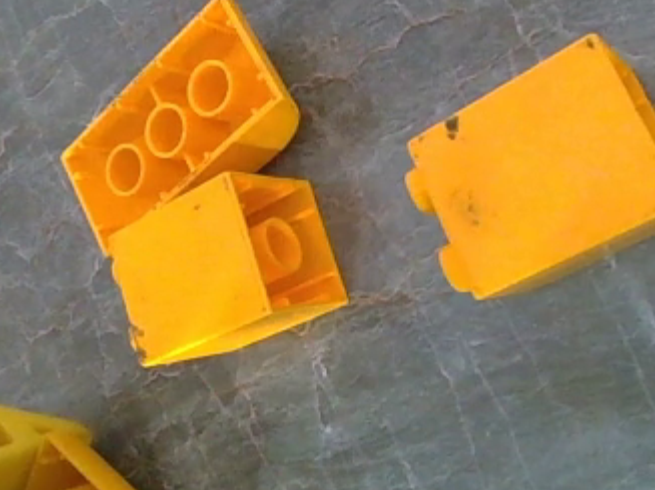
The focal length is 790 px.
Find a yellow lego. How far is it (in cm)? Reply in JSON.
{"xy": [553, 173], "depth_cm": 13.0}
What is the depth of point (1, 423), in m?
0.206
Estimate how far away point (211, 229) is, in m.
0.166
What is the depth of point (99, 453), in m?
0.224
